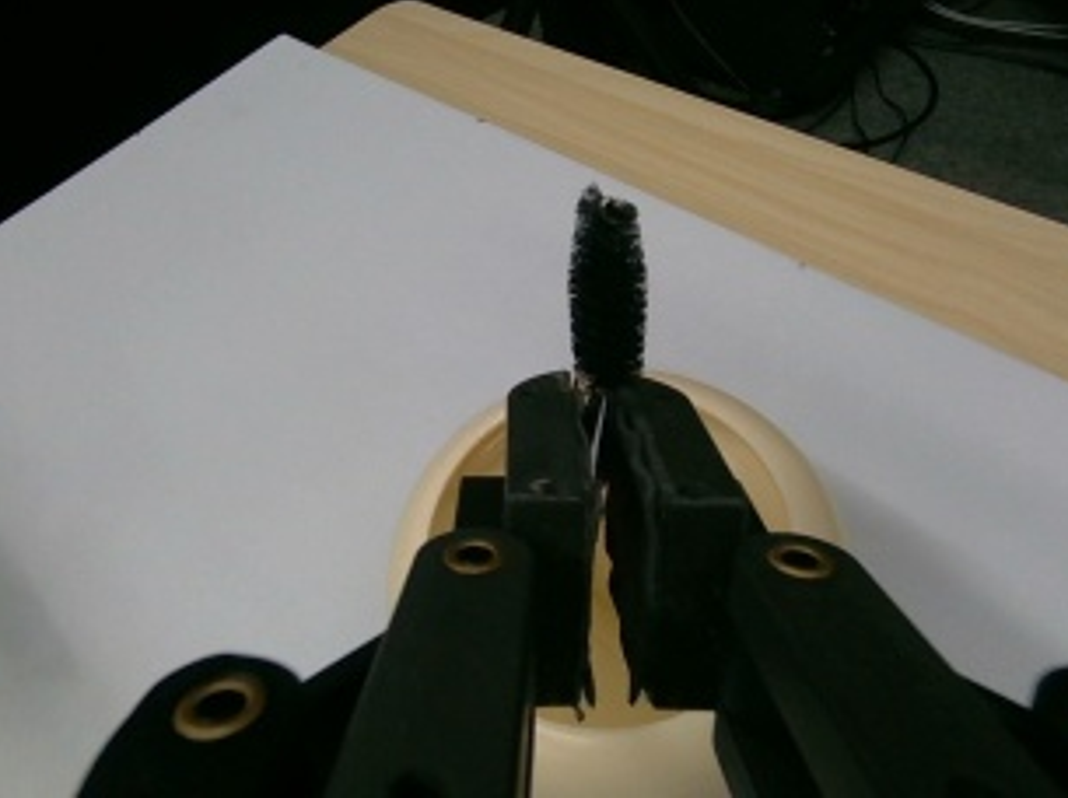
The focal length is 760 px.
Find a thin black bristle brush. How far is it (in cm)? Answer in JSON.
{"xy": [607, 285], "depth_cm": 10.0}
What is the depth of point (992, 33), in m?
1.42
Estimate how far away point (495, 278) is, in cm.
34.7
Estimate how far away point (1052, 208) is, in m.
1.19
